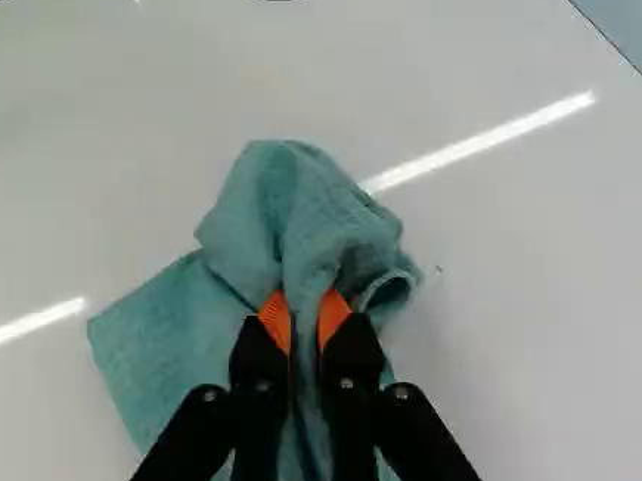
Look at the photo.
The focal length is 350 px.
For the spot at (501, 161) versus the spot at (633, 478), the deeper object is the spot at (501, 161).
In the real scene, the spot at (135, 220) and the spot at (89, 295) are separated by 2.2 inches, point to point.
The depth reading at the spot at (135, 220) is 9.2 inches.
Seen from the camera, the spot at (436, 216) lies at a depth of 9.1 inches.
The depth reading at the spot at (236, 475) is 3.8 inches.
